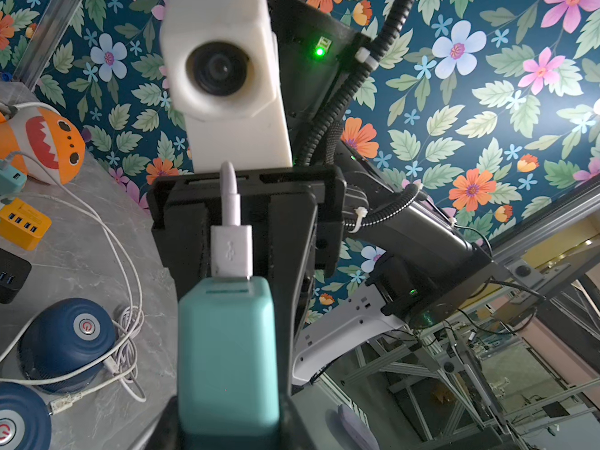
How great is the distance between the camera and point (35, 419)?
0.202 meters

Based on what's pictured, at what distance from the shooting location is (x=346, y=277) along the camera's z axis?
803 millimetres

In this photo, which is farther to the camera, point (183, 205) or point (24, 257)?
point (24, 257)

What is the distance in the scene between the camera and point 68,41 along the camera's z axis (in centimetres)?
60.0

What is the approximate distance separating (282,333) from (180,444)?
0.045 m

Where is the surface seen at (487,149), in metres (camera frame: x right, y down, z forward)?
(0.372, -0.145, 0.736)

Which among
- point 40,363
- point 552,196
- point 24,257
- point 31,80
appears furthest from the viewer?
point 552,196

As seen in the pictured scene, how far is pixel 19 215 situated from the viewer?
1.213 feet

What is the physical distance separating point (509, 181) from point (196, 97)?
810mm

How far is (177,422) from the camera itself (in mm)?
75

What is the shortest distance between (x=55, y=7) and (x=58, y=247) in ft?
1.593

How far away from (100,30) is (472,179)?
0.866m

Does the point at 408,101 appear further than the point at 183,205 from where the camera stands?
Yes

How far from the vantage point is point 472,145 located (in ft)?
2.394

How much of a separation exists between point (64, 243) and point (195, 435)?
20.58 inches

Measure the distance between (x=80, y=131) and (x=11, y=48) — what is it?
0.192 m

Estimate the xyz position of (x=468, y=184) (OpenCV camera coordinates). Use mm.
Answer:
(350, -79, 760)

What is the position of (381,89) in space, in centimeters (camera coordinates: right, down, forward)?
(15.2, -25.3, 67.2)

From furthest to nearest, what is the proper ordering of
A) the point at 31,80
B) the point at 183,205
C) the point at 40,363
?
the point at 31,80 > the point at 40,363 > the point at 183,205

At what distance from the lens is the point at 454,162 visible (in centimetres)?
73.8

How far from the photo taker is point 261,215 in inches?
5.60

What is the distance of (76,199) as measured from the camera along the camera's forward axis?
50.9cm

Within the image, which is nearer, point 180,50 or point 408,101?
point 180,50
